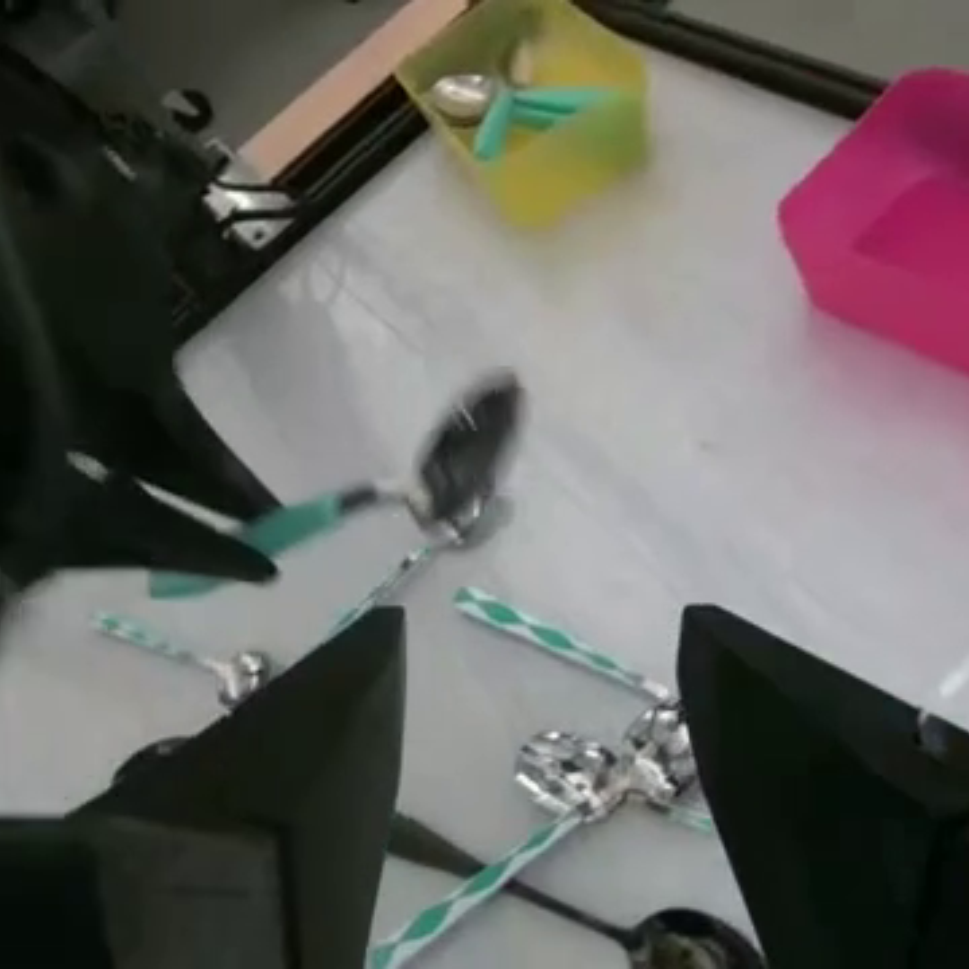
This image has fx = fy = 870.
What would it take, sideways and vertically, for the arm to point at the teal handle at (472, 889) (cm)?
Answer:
left 0.3 centimeters / down 25.7 centimeters
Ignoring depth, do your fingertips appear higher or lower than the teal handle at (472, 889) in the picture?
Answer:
higher
